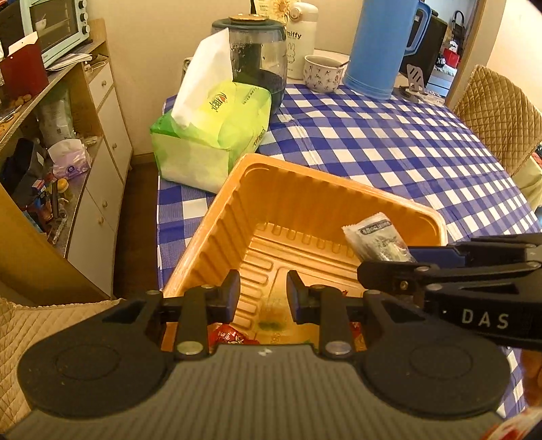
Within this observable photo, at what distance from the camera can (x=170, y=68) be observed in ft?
3.245

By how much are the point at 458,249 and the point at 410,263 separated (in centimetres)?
5.0

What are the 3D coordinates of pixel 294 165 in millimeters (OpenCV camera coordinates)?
(27, -46, 230)

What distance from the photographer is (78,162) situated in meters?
0.665

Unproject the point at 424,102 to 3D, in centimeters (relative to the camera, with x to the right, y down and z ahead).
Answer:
(46.2, -32.4, 56.9)

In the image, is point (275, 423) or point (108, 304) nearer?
point (275, 423)

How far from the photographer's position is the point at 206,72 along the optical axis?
234mm

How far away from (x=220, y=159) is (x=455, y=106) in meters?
1.145

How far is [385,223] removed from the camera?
0.168 m

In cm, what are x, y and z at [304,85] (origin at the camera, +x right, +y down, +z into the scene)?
(8.7, -28.5, 50.3)

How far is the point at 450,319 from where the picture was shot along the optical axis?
76 millimetres

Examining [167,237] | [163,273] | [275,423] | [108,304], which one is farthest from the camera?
[108,304]

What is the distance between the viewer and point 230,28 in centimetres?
25.8

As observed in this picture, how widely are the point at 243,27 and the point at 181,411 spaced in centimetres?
35.7

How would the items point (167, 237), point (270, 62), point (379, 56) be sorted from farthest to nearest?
point (379, 56), point (270, 62), point (167, 237)

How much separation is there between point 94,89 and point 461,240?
1165 mm

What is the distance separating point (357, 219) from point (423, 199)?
164mm

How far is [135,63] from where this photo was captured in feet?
3.006

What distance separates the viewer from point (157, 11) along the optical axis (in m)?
0.744

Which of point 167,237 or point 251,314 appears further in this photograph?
point 167,237

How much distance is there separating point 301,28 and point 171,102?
311mm

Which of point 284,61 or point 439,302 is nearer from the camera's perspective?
point 439,302

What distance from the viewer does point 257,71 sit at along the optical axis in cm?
31.2
